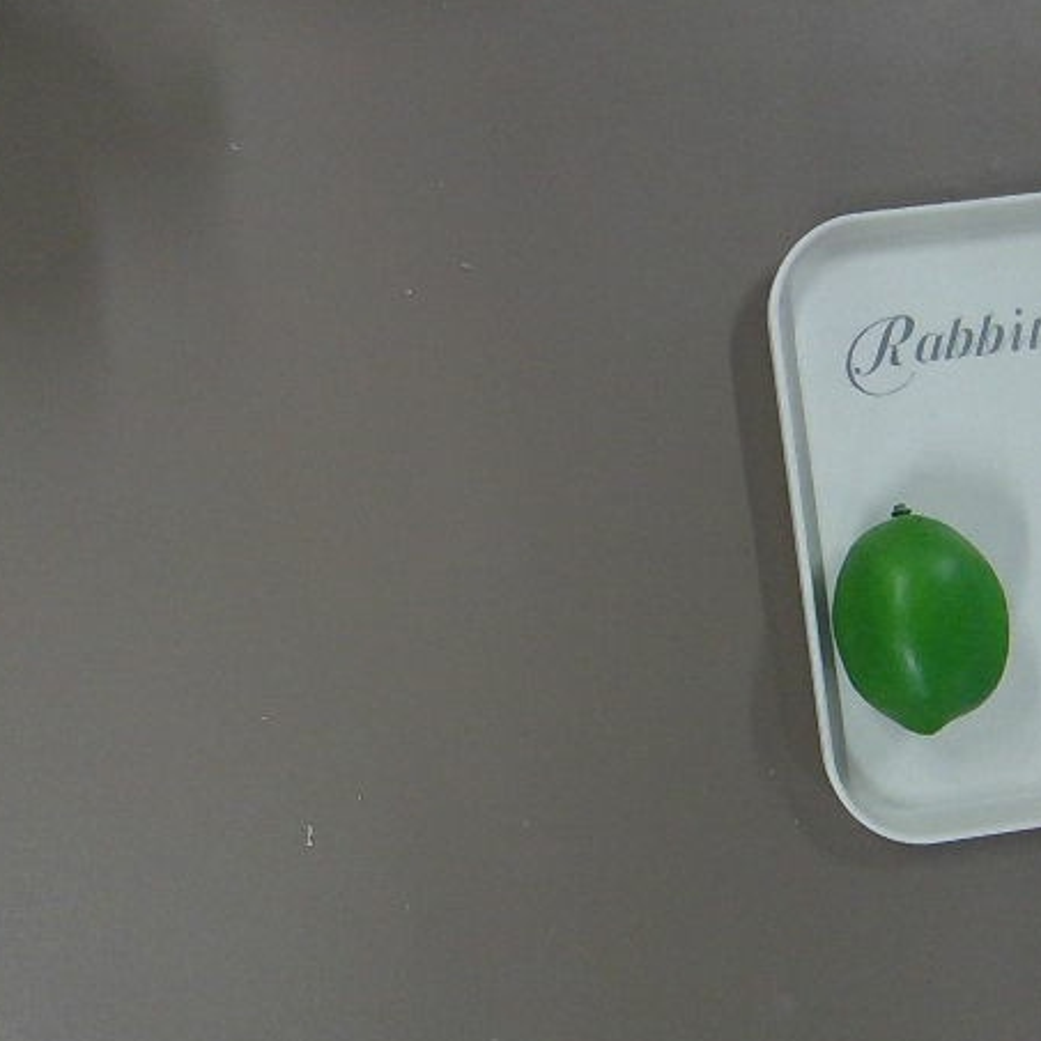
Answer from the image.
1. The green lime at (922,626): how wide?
6.2 cm
